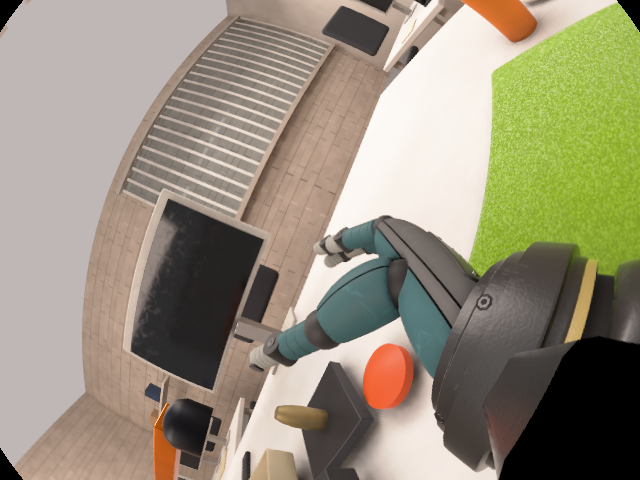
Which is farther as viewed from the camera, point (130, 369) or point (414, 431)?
point (130, 369)

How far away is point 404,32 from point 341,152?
1.671m

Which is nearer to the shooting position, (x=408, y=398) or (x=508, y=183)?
(x=508, y=183)

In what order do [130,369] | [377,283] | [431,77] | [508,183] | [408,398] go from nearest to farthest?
[377,283], [508,183], [408,398], [431,77], [130,369]

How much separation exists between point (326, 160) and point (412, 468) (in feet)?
9.059

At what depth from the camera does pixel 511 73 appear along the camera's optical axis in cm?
13.4

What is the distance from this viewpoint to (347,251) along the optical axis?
0.153 metres

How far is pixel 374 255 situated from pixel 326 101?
2.891m

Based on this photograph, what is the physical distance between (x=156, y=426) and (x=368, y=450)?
25.7cm

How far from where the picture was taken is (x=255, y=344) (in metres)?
2.480

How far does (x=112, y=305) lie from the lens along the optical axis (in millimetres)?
2060

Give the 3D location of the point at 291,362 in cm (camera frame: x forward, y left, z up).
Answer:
(10.1, 1.4, -6.0)

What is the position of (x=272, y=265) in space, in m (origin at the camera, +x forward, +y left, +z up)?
(2.517, 0.529, -0.284)

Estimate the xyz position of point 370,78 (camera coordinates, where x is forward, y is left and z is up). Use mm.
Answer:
(2750, -743, 2375)

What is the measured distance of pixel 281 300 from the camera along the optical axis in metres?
2.542

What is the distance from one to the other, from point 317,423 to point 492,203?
0.301 meters

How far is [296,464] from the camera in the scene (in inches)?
10.56

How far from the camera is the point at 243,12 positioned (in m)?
2.178

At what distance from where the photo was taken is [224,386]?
2.389m

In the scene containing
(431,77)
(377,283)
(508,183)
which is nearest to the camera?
(377,283)

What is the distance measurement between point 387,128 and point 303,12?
3245 mm

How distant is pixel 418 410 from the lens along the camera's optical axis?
152 millimetres
